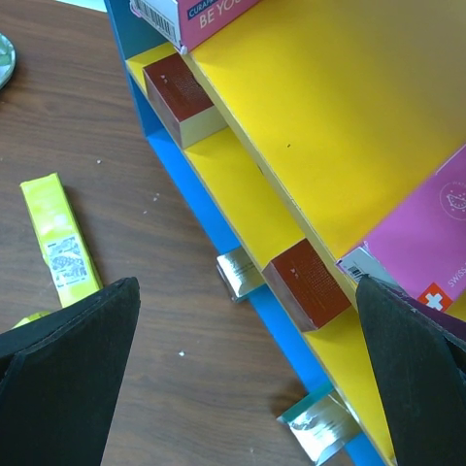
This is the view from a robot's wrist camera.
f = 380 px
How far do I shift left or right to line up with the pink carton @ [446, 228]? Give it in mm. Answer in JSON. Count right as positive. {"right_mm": 73}
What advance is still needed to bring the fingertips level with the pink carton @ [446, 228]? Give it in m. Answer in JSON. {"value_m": 0.010}
